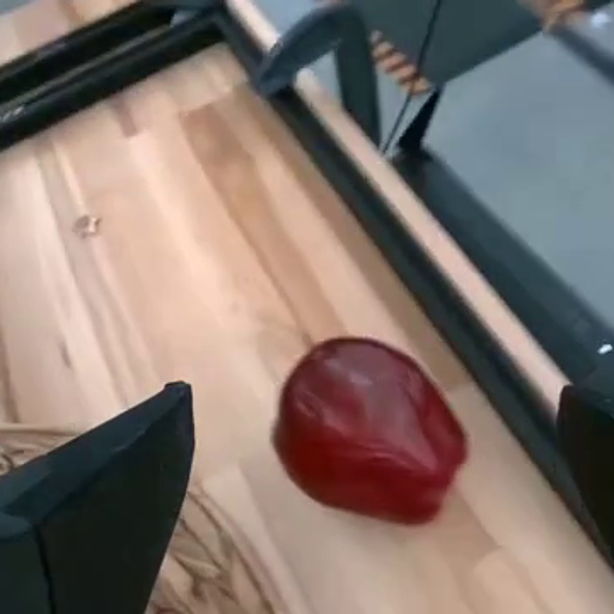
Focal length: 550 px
The dark red pepper measures 8.2 cm across.
From the viewpoint of this photo, the bench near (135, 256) is 37.5 cm away.
